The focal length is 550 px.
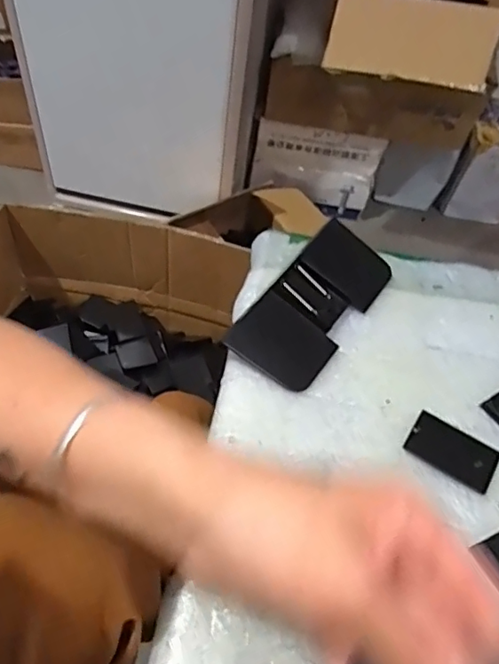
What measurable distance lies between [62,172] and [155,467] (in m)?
1.554

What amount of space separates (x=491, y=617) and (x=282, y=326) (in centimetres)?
26.4

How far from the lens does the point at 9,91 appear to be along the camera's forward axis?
148.6cm

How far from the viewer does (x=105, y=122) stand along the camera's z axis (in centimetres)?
144.5

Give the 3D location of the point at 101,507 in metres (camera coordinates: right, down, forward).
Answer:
(-0.064, 0.074, 0.225)

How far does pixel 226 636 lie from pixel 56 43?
4.702ft

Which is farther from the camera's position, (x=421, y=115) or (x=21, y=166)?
(x=21, y=166)

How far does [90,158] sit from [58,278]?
562 mm

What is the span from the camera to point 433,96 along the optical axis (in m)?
1.326

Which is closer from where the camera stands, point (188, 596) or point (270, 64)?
point (188, 596)

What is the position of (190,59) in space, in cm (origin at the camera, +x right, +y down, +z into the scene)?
(-15.1, -64.5, 127.4)

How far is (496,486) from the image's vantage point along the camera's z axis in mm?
393

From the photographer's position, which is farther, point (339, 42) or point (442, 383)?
point (339, 42)

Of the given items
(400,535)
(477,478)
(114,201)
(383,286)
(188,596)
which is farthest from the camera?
(114,201)

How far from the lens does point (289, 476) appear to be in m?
0.209

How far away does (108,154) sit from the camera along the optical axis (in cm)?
151.3

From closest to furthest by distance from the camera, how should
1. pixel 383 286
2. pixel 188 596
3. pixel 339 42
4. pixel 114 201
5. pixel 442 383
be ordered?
pixel 188 596, pixel 442 383, pixel 383 286, pixel 339 42, pixel 114 201

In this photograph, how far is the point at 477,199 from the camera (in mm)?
1674

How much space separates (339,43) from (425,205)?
28.11 inches

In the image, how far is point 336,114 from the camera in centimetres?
142.8

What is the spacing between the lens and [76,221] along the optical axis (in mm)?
988

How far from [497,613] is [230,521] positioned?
9.3 cm

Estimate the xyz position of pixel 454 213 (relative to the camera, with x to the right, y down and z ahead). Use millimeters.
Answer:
(576, -354, 1730)
